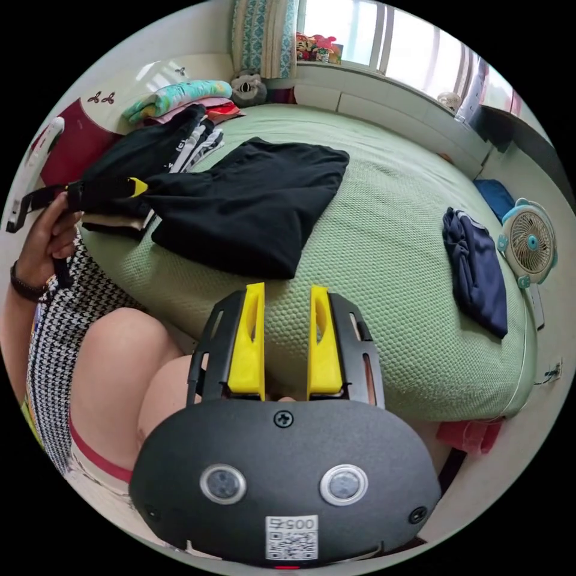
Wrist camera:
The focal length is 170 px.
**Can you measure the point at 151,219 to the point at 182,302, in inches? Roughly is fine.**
9 in

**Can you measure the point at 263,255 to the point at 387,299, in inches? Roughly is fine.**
7 in

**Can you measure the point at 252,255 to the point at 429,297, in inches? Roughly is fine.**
11 in

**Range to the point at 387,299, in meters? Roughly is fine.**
0.22 m

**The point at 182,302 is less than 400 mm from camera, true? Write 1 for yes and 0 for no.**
1

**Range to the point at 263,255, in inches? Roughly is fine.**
8 in

